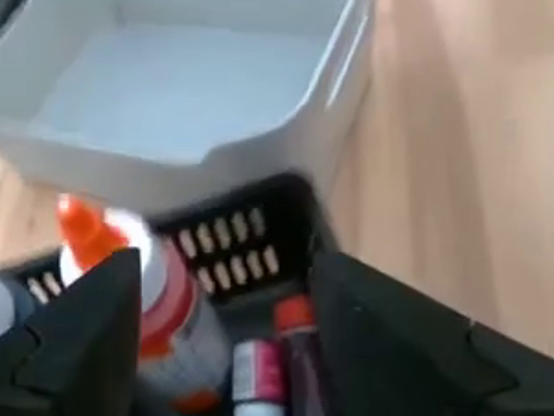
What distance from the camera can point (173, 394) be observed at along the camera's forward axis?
0.209 m

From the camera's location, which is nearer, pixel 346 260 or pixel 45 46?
pixel 346 260

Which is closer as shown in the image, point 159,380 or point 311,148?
point 159,380

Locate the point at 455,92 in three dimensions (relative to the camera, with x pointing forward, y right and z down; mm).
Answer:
(293, 82, -54)

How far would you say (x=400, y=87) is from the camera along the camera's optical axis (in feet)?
0.985

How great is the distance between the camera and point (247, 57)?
1.073 feet

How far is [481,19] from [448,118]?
0.067 meters

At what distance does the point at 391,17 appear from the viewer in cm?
32.8

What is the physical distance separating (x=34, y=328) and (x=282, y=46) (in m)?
0.277

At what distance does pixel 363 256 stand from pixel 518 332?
0.199ft

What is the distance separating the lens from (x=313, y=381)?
8.26 inches

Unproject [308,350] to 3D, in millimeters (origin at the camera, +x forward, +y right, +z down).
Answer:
(213, 10, 49)

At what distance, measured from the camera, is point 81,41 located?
35.0 cm

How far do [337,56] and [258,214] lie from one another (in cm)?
6.5

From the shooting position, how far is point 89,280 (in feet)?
0.286

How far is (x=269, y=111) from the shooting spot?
30.4 cm

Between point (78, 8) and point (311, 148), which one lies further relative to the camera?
point (78, 8)

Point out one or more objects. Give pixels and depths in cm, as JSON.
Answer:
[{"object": "orange-capped bottle", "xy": [177, 323], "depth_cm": 17.4}, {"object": "pale bin", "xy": [172, 116], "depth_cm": 31.4}, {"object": "red-capped tube", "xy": [264, 381], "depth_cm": 21.0}, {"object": "black bin", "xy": [225, 238], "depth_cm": 22.6}]
